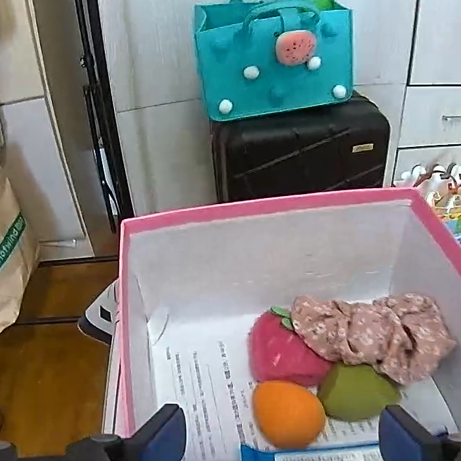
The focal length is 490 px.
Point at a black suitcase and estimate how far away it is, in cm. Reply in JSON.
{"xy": [334, 146], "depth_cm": 92.1}
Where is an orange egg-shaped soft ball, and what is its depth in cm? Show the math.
Location: (291, 418)
Endpoints: (254, 414), (324, 414)
Span in pixels = 324 − 254 = 70 px
Real span ≈ 4.4 cm
Distance from the camera = focal length × real span ÷ span in pixels = 490 × 4.4 ÷ 70 = 30.8 cm
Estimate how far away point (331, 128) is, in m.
0.901
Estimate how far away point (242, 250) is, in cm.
33.3
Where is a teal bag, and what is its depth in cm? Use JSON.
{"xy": [265, 58], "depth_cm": 79.9}
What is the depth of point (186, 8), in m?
0.849
